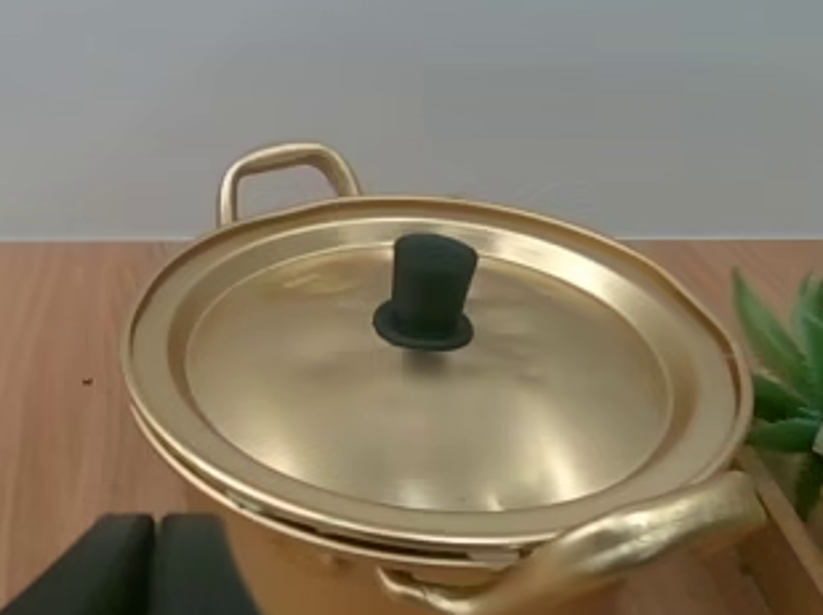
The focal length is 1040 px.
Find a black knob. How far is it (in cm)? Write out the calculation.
Pixel: (422, 315)
Opposite edges: (422, 350), (427, 235)
Size in the image = √((427 - 422)² + (350 - 235)²) = 115 px
Physical size ≈ 3.1 cm
Distance from the camera = focal length · physical size / size in the image = 1040 · 3.1 / 115 = 28.0 cm
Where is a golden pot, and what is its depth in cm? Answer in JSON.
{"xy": [456, 413], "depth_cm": 25.8}
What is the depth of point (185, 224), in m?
0.493
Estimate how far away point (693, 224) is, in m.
0.506
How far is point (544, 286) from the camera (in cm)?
32.2
